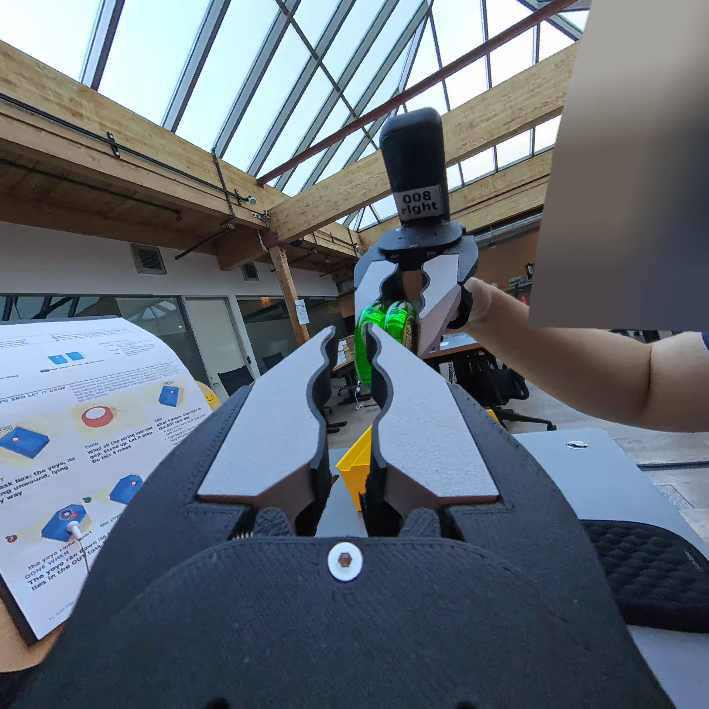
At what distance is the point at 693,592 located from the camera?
0.925ft

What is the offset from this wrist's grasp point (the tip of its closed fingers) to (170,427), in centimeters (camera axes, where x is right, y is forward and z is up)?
(-29.4, 32.2, -13.0)

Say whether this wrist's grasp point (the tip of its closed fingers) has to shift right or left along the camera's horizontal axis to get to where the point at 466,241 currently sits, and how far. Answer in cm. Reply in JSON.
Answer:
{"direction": "right", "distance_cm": 9.3}

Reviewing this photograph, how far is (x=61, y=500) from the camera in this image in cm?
34.3

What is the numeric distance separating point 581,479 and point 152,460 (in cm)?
68.0

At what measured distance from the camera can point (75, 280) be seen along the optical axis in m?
3.513

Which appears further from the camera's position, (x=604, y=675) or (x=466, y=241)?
(x=466, y=241)

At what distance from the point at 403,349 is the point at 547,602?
7.9 cm

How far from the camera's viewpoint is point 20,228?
317.8 cm

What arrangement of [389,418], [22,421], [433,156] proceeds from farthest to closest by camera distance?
[22,421]
[433,156]
[389,418]

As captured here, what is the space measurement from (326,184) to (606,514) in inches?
200.78

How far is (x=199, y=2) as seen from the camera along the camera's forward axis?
314.5 cm

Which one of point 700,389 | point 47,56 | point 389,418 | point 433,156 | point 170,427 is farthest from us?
point 47,56

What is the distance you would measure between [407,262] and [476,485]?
0.219 metres

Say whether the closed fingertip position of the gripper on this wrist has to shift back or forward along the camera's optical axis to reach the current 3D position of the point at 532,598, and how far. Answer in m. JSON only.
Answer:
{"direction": "back", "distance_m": 0.107}

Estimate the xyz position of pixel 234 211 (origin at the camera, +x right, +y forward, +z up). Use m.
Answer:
(-1.758, 4.364, 2.105)

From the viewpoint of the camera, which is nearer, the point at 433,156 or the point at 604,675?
the point at 604,675

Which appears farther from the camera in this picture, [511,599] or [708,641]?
[708,641]

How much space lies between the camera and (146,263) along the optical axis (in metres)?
4.333

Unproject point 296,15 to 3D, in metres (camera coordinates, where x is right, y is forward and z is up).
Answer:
(-0.750, 3.858, 4.399)

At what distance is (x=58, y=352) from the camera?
17.29 inches

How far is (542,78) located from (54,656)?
5.155 meters

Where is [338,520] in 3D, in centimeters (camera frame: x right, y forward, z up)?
(-3.1, 57.0, -31.7)

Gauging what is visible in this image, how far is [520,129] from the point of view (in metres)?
3.613

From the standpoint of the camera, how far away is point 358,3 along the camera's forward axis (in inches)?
168.26

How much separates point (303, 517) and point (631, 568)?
0.421 m

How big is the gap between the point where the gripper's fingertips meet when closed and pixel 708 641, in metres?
0.418
